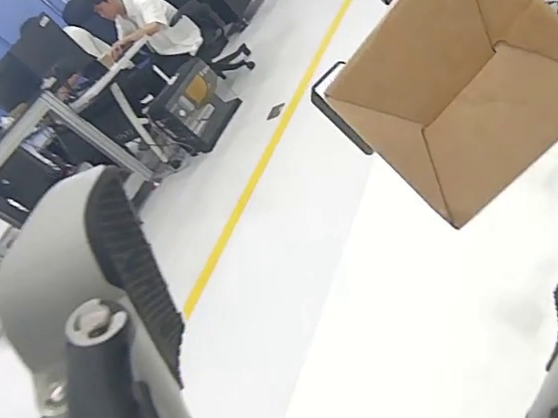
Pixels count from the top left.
[INFO] grip width for the carton: 8.5 centimeters
[INFO] the carton range from camera: 19.5 centimeters
